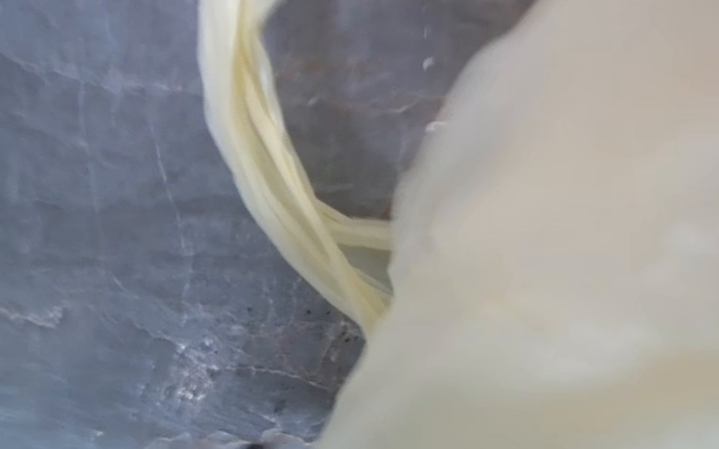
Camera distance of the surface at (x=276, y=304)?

121 mm.

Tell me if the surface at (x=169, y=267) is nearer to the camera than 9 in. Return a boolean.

true

